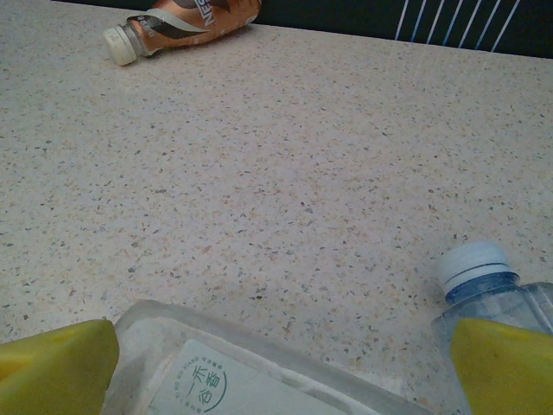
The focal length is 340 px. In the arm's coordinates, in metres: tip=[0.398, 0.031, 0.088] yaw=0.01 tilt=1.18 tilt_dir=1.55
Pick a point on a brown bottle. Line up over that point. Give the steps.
Brown bottle: pixel (187, 22)
Spot straight below the gripper: (278, 365)
Offset right in the image ≈ -0.088 m
Offset up in the image ≈ 0.322 m
Image right, in the arm's axes = (cos(yaw), sin(yaw)) = (cos(0.01), sin(0.01)) = (1.000, 0.010)
Image up, in the arm's axes = (-sin(yaw), cos(yaw)) = (-0.010, 1.000)
Move = offset right × image right + offset up × image up = -0.088 × (1.000, 0.010) + 0.322 × (-0.010, 1.000) = (-0.091, 0.321) m
New position = tip + move = (0.398, 0.031) + (-0.091, 0.321) = (0.307, 0.352) m
Distance to move = √((-0.091)² + 0.321²) = 0.334 m
Lined up before the move (within 0.02 m)? 0.334 ≥ 0.02, so no
